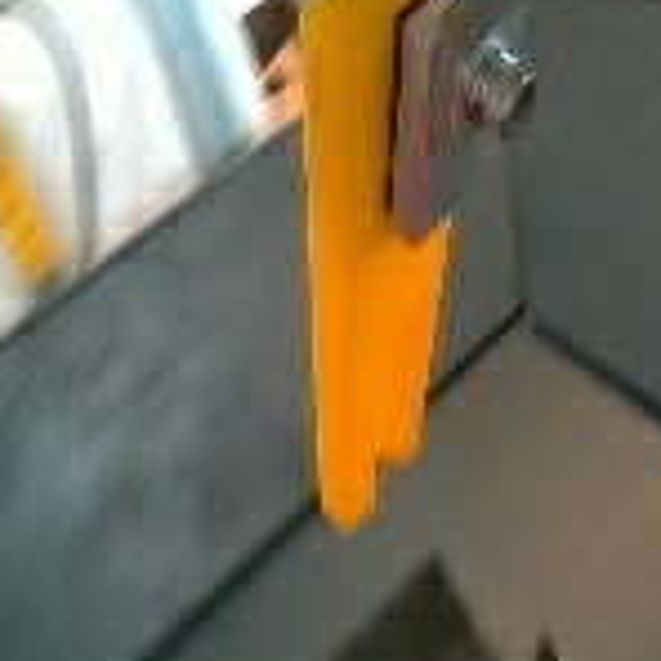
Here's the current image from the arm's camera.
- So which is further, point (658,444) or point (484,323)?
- point (484,323)
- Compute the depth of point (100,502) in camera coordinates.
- about 50.3 centimeters
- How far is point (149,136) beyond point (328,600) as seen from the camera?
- about 15.8 centimeters
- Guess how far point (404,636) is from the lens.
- about 40.5 centimeters
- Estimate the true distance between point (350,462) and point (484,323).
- about 38.8 centimeters
